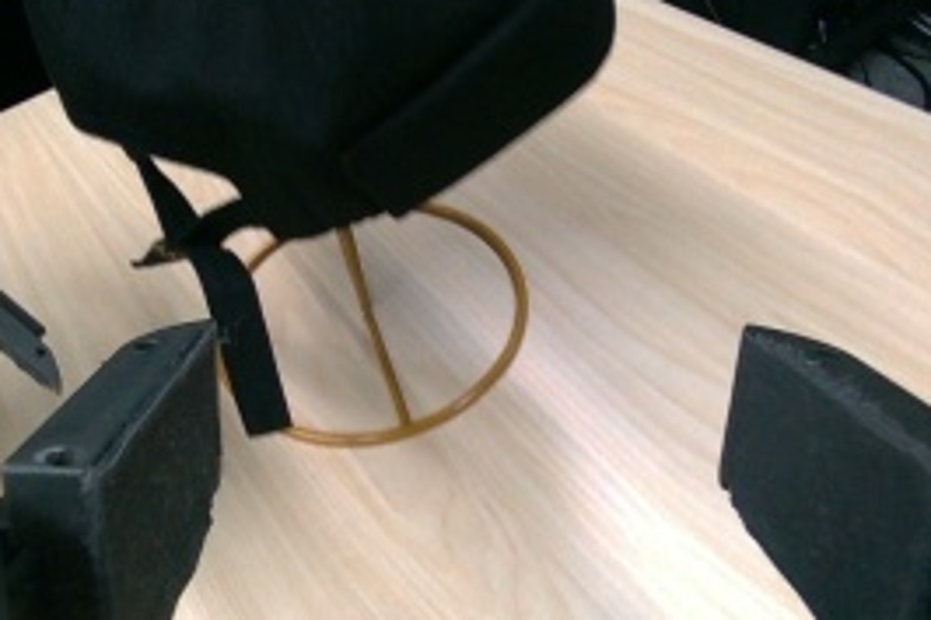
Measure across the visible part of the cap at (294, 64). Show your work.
True size ≈ 15.7 cm
Endpoints: (43, 64), (600, 64)
Size in pixels = 600 - 43 = 557 px
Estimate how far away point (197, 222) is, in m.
0.26
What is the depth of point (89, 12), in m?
0.20
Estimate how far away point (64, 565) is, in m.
0.07
